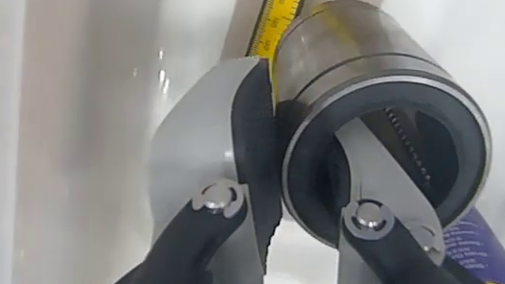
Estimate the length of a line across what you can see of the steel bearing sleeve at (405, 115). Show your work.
Real size ≈ 5.2 cm
Edges: (279, 129), (478, 108)
Apparent size = sqrt((478 - 279)^2 + (129 - 108)^2) = 200 px
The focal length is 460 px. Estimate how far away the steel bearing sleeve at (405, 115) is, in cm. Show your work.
Distance = focal length * real size / apparent size = 460 * 5.2 / 200 = 12.0 cm
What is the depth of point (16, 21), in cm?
10.6
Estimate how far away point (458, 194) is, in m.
0.129
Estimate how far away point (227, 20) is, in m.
0.200
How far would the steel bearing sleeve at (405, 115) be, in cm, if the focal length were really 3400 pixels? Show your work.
Distance = focal length * real size / apparent size = 3400 * 5.2 / 200 = 88.4 cm
